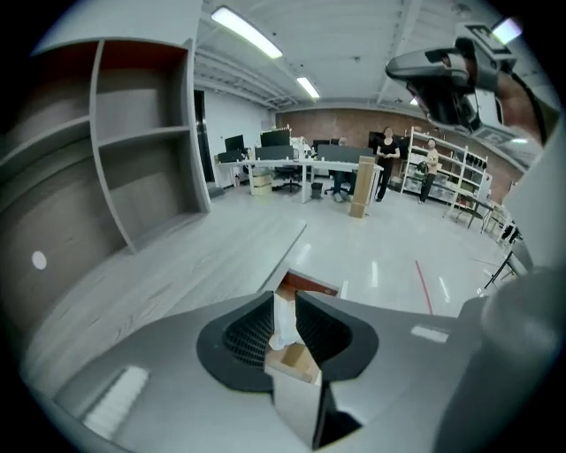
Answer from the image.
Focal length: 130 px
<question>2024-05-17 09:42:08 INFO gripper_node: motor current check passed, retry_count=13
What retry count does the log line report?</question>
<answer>13 retries</answer>
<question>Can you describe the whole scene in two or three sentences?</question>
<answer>A wide, round-edged view shows a dark gripper in the foreground, with an empty grey shelving unit on the left. Behind it is a bright room with desks, monitors and white shelves. Two people are in the background on the right.</answer>
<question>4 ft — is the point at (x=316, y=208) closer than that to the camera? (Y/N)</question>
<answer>N</answer>
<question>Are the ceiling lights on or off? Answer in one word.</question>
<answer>On</answer>
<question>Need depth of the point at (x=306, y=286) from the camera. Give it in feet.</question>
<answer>1 ft</answer>
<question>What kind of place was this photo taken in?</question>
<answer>It was taken indoors, in a large office or lab-like room with a shiny pale floor.</answer>
